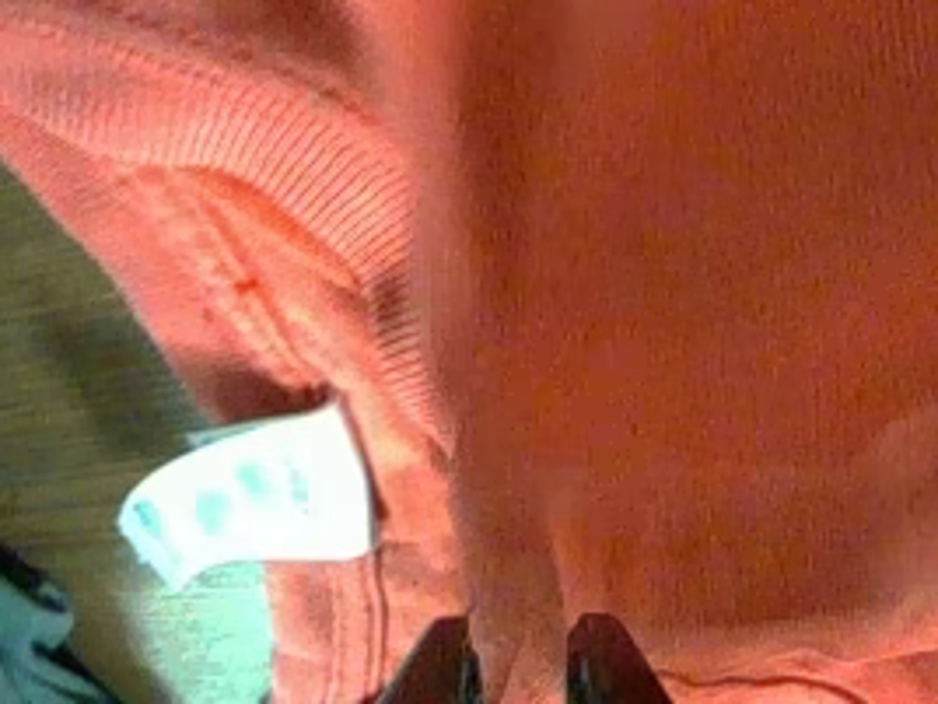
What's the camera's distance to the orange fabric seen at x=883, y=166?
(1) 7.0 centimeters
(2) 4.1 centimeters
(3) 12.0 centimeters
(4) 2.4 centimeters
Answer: 3
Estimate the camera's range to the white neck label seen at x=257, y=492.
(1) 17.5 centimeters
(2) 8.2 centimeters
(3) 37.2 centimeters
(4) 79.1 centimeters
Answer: 1
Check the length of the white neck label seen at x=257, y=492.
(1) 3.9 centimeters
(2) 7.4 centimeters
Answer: 1
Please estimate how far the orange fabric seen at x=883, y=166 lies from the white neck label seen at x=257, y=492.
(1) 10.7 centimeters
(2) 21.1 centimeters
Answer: 1
